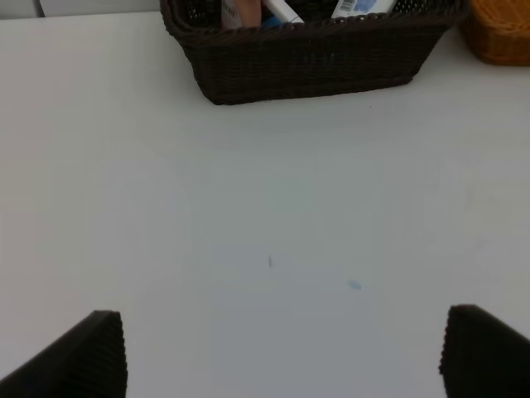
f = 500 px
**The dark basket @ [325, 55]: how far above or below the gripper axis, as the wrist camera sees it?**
1.8 cm up

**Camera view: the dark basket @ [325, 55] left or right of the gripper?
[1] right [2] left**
[1]

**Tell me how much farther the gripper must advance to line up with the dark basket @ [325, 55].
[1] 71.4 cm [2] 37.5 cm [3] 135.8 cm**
[2]

